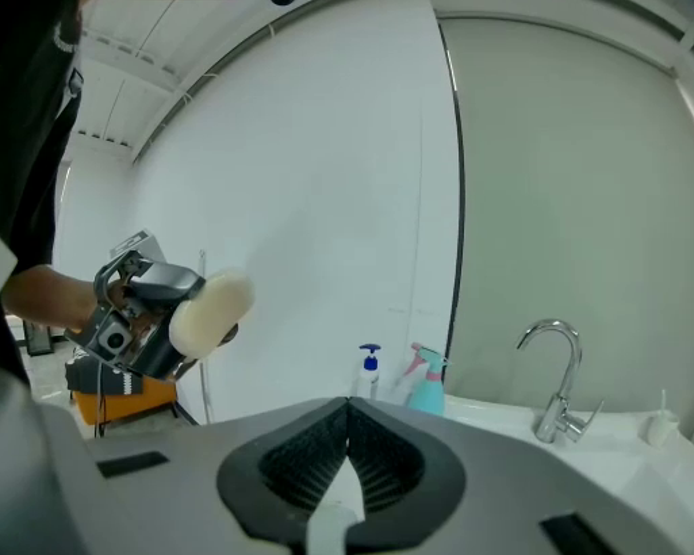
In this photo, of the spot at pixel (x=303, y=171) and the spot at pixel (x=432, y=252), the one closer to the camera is the spot at pixel (x=432, y=252).
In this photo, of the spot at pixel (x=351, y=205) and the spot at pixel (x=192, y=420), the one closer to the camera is the spot at pixel (x=351, y=205).
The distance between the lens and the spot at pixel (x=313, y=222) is 23.7 inches.
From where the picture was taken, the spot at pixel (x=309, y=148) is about 24.8 inches away.
